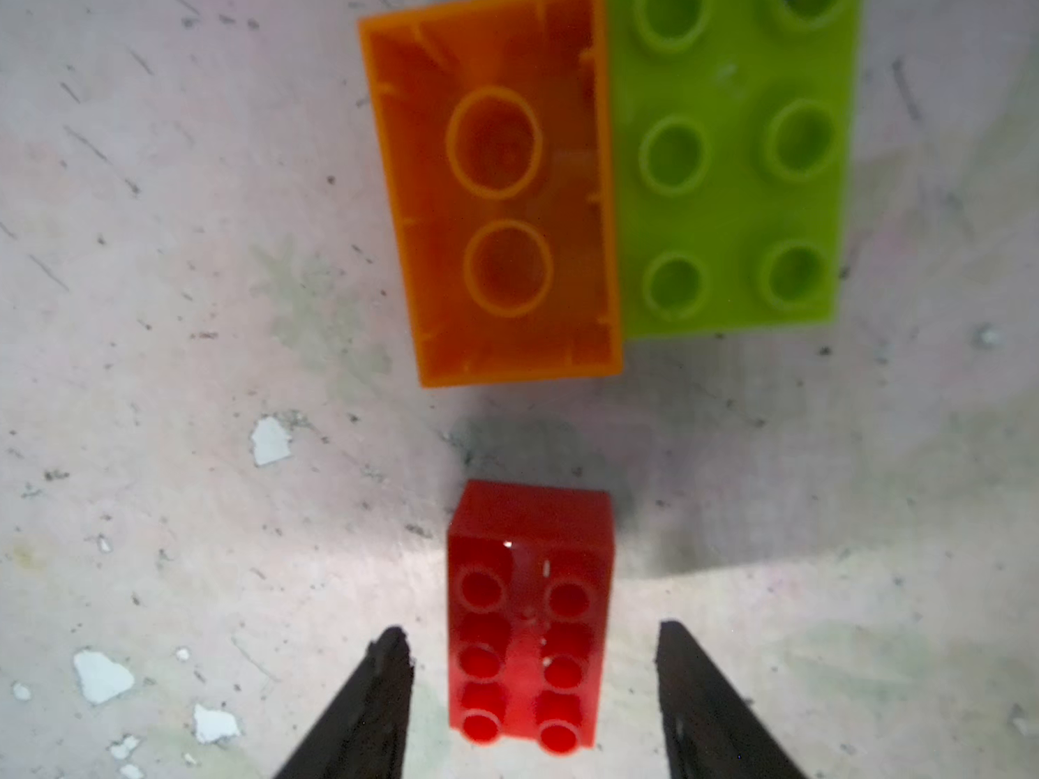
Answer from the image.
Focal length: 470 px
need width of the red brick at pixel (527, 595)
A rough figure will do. Approximately 31 millimeters.
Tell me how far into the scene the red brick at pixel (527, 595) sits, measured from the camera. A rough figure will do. That's 89 millimeters.
